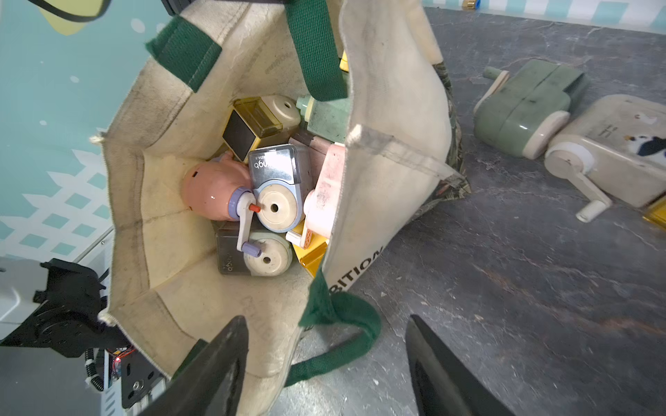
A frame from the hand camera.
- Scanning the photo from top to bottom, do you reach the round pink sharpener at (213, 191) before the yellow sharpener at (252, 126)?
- no
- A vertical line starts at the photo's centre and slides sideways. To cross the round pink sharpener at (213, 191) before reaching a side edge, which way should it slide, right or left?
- left
